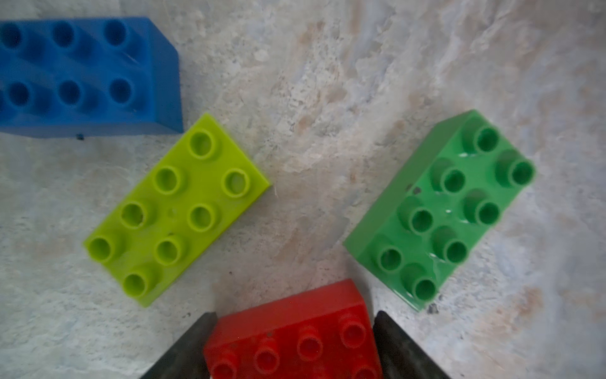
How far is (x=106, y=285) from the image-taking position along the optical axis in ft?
0.304

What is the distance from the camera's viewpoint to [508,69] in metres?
0.086

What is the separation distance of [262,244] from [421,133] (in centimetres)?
8.0

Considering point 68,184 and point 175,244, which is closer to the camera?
point 175,244

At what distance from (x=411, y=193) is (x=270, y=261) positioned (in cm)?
6.0

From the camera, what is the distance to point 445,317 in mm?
94

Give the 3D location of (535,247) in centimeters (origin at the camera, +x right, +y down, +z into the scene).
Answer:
(10.5, 2.0, 9.2)

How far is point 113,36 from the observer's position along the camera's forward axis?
0.067 m

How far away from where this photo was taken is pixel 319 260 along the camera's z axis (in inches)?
3.62

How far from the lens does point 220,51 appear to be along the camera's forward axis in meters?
0.085

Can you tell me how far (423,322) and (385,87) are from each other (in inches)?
3.80

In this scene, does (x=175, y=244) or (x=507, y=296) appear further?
(x=507, y=296)

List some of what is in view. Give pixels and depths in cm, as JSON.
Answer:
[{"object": "red brick", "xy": [295, 331], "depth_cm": 7.4}]

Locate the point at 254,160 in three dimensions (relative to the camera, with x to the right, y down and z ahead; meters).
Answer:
(-0.017, -0.015, 0.088)

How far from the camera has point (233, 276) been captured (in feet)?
0.303

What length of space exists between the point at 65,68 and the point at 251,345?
0.105m

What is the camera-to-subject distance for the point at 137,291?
0.241 feet
